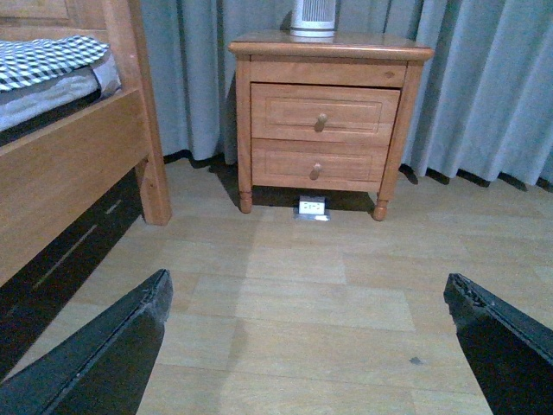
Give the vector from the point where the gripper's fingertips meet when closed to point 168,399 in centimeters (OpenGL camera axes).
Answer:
(-19.0, -29.3, -47.5)

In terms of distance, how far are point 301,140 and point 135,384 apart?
0.879m

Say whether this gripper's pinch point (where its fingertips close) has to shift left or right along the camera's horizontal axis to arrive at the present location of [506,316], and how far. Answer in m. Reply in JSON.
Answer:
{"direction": "right", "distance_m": 0.044}

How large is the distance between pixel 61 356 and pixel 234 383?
604 mm

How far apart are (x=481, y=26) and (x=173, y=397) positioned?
1.237m

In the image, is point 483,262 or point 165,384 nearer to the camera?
point 165,384

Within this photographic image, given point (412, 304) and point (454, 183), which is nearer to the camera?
point (412, 304)

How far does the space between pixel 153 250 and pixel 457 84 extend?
106.5cm

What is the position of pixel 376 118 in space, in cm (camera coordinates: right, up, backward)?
(25.6, 24.1, -87.8)

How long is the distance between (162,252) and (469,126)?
3.581ft

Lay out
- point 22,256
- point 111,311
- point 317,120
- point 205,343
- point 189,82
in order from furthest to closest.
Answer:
1. point 189,82
2. point 317,120
3. point 205,343
4. point 22,256
5. point 111,311

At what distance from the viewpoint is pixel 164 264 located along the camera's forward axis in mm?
882

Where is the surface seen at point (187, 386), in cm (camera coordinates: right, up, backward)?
(-15.5, -30.3, -59.6)

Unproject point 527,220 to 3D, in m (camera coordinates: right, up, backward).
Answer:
(0.810, -0.024, -1.101)

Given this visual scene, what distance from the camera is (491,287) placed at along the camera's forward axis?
0.830m

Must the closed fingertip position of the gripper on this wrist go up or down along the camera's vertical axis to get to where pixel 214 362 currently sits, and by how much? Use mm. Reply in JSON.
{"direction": "down", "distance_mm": 258}

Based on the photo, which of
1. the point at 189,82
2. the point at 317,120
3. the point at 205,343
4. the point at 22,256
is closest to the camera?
the point at 22,256

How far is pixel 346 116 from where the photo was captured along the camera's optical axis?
2.894 ft

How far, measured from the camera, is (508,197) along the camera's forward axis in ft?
4.041

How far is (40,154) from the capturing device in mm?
521

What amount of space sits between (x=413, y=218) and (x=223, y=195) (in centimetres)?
63.1

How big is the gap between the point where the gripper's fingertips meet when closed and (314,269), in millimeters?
790

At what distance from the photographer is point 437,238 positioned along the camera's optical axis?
100.2 cm

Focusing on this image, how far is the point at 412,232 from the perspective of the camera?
102.6cm

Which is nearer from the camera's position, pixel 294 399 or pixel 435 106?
pixel 294 399

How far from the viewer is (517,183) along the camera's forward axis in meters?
1.335

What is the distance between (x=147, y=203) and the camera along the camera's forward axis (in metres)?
0.951
